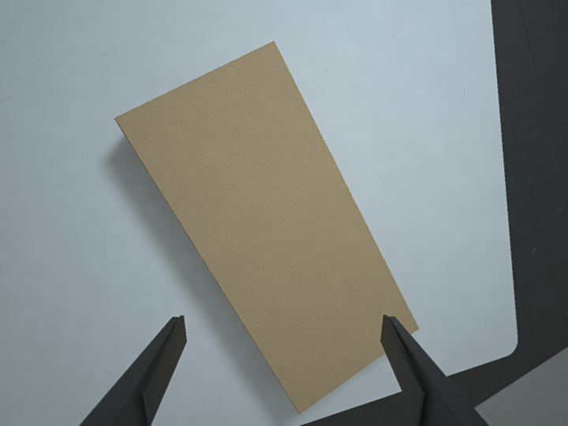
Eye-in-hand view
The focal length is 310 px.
The distance between the lens and the box at pixel (271, 219) is 9.0 in.
Seen from the camera, the spot at (493, 48) lies at a depth of 11.9 in.
Measured in 3D, the distance from the spot at (457, 227) to the box at pixel (271, 219) is 7.9 in.
